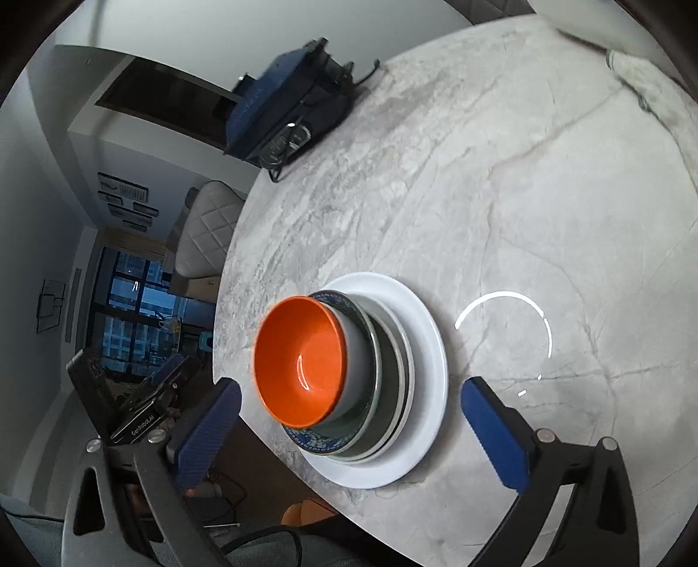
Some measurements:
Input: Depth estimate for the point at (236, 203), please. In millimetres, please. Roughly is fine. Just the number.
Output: 1107
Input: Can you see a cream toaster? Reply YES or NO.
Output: NO
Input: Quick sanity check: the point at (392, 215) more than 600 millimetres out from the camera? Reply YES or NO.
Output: NO
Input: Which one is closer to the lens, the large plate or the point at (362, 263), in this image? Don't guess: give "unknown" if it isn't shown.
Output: large plate
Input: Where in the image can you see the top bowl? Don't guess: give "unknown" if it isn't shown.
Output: (301, 362)
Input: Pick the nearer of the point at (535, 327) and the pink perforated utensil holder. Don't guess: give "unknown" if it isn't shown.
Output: unknown
